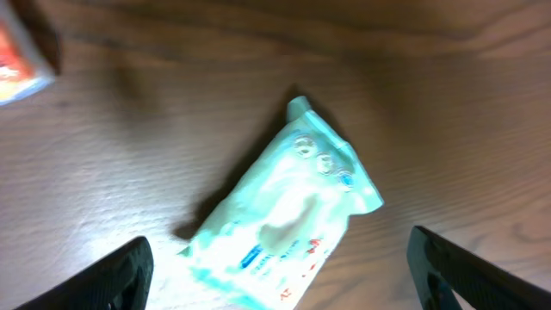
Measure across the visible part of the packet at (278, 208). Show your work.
Actual span ~ 7.2 cm
Opposite edges: (240, 180), (334, 248)
Span in the image = sqrt((334 - 240)**2 + (248 - 180)**2) = 116 px
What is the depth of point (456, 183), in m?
0.260
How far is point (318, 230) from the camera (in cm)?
16.5
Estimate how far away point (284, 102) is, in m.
0.183
